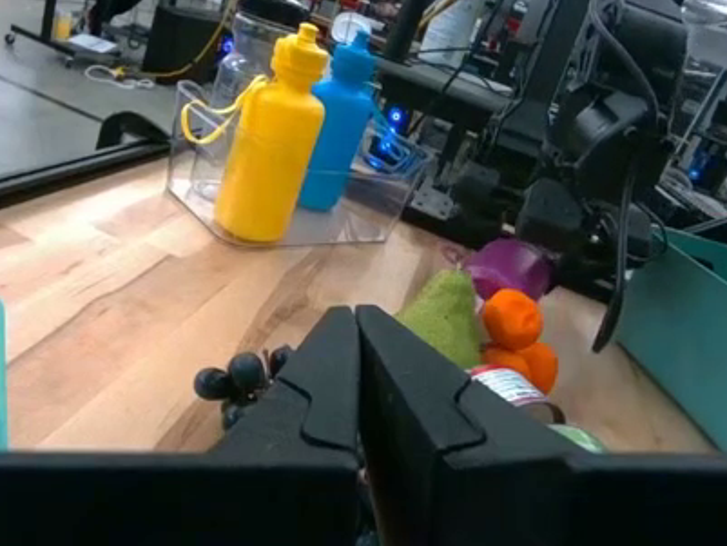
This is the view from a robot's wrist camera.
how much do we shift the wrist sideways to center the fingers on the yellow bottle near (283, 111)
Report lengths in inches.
Left: 1.1in.
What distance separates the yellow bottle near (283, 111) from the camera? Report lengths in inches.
Roughly 18.8in.
